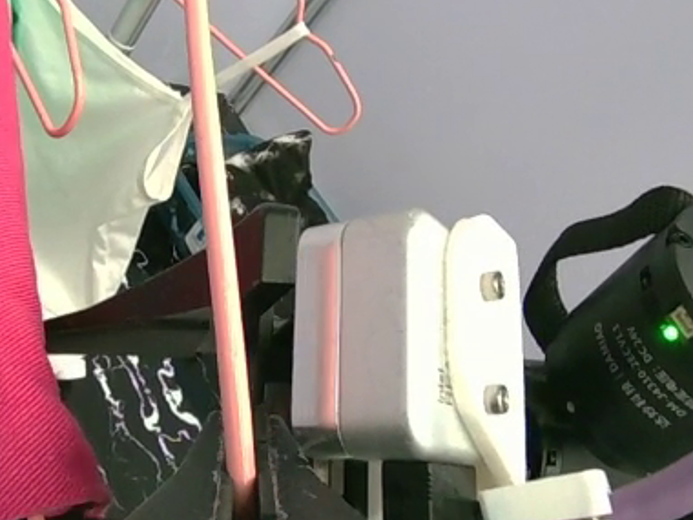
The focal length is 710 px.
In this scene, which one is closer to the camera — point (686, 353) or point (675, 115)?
point (686, 353)

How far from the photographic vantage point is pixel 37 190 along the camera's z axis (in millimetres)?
598

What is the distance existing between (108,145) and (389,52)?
60.0 cm

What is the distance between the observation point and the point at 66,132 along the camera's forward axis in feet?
1.797

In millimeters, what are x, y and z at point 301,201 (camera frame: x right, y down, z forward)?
(-63, -79, 994)

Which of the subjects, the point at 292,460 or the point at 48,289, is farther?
the point at 48,289

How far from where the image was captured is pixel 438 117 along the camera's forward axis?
1025 mm

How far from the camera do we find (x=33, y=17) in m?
0.519

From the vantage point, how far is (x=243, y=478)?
0.097m

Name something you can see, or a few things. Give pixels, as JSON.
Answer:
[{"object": "hanger", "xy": [208, 156]}]

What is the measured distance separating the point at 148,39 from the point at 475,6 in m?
0.447

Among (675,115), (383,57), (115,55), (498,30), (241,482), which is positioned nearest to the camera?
(241,482)

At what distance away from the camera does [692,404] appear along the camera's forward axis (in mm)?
171

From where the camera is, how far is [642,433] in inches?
7.14

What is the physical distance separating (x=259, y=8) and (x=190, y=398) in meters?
0.632

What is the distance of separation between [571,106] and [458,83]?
15.7cm

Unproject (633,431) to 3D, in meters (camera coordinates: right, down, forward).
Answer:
(0.071, 0.043, 0.183)

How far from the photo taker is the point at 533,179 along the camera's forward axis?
3.124ft
